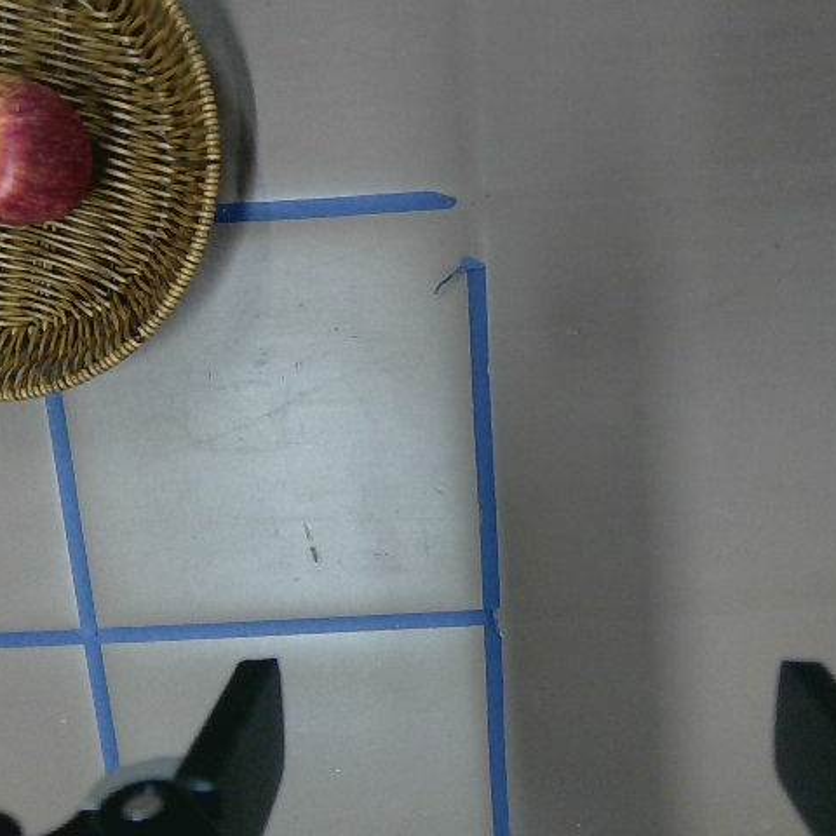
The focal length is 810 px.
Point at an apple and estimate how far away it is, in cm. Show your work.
Pixel: (0, 147)
Opposite edges: (1, 74), (1, 222)
Apparent span = 222 - 74 = 148 px
Real span ≈ 6.4 cm
Depth = focal length · real span / apparent span = 810 · 6.4 / 148 = 35.0 cm
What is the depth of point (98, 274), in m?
0.431
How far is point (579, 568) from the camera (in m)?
0.471
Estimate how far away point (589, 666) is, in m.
0.485
